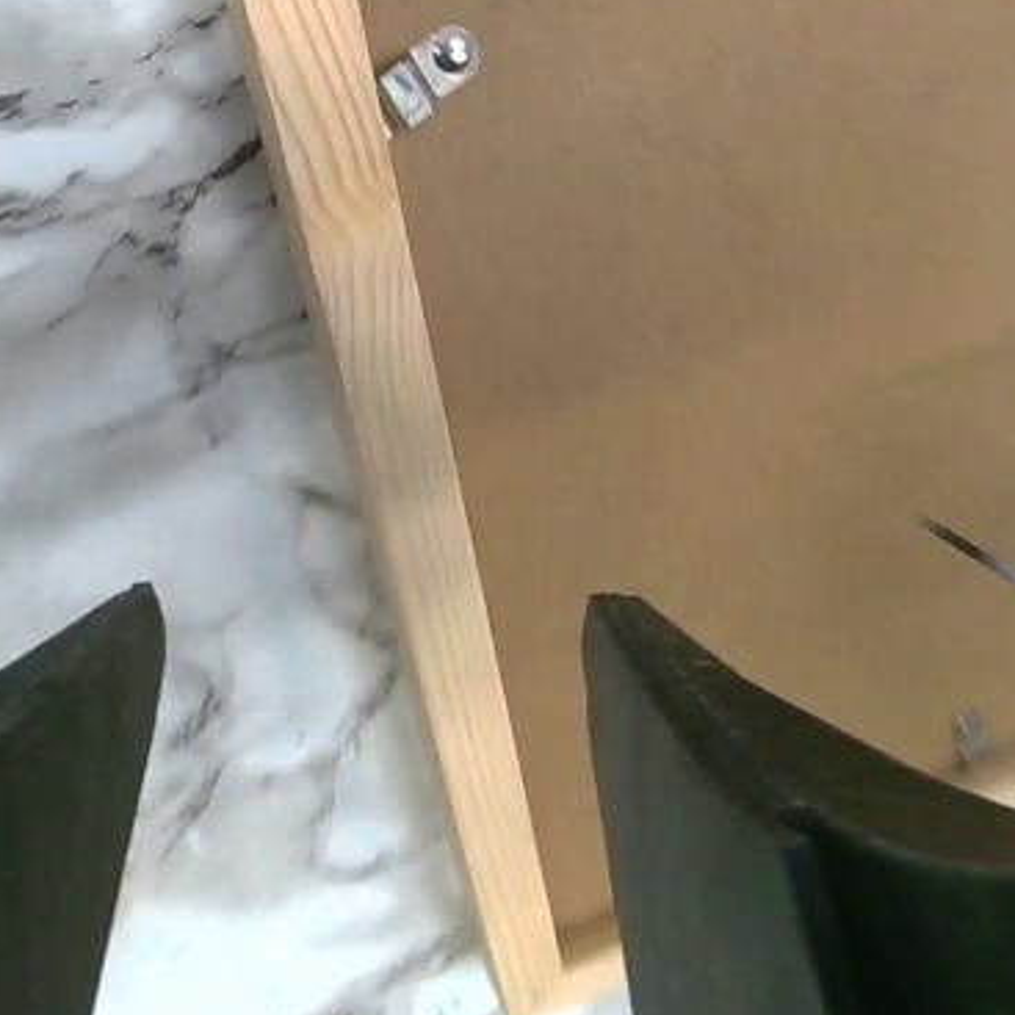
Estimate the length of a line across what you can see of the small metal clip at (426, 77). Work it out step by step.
Actual size ≈ 1.6 cm
Endpoints: (386, 111), (475, 36)
Size in pixels = √((475 - 386)² + (111 - 36)²) = 116 px
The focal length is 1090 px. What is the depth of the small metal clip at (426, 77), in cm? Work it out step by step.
Distance from the camera = focal length · actual size / size in pixels = 1090 · 1.6 / 116 = 15.0 cm
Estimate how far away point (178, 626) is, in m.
0.19
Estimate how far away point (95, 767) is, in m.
0.11
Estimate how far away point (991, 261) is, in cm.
19.6
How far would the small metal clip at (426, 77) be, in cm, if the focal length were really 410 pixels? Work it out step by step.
Distance from the camera = focal length · actual size / size in pixels = 410 · 1.6 / 116 = 5.7 cm
